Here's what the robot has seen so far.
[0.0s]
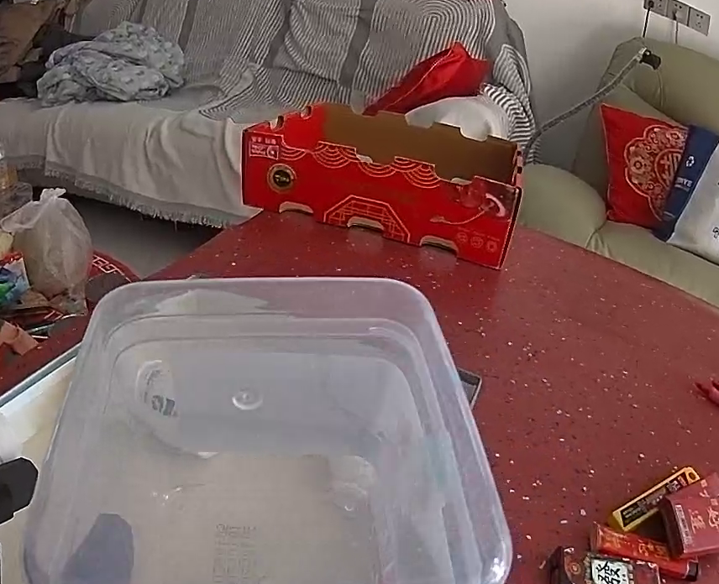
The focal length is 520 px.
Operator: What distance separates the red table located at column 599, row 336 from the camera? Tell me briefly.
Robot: Looks like 17.2 in.
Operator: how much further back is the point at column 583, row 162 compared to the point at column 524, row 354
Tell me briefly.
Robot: Roughly 41.7 in.
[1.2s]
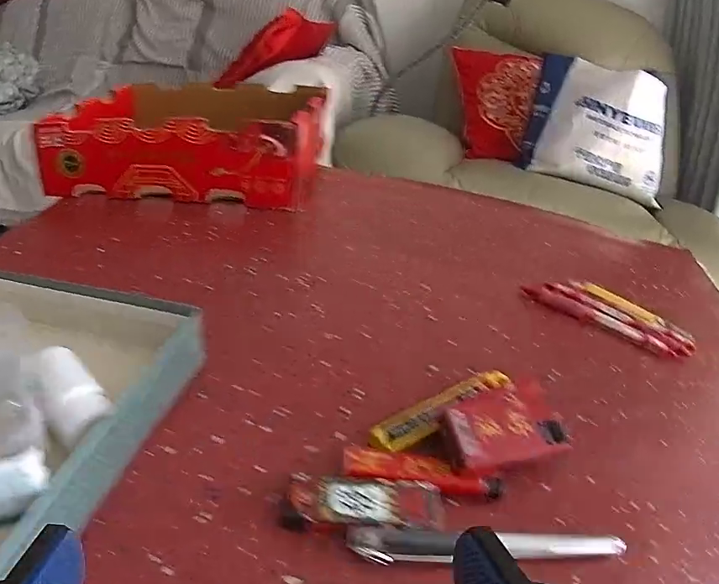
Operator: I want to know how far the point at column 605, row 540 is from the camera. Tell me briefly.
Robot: Looks like 8.0 in.
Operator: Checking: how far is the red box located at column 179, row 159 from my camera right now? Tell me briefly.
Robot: Somewhere near 18.7 in.
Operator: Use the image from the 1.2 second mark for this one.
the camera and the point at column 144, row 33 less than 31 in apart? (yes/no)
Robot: no
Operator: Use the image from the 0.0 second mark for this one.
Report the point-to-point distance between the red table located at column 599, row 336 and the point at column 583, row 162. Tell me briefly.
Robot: Close to 47.3 in.
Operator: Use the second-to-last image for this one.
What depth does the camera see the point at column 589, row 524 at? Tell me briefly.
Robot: 9.9 in or so.
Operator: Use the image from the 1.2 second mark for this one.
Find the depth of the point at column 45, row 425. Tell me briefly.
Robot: I'd say 7.7 in.
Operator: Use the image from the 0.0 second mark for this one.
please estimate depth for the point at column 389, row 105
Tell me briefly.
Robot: Somewhere near 49.5 in.
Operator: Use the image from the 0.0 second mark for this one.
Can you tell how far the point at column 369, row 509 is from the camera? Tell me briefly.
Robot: About 3.1 in from the camera.
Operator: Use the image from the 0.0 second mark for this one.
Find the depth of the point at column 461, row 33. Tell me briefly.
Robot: I'd say 61.3 in.
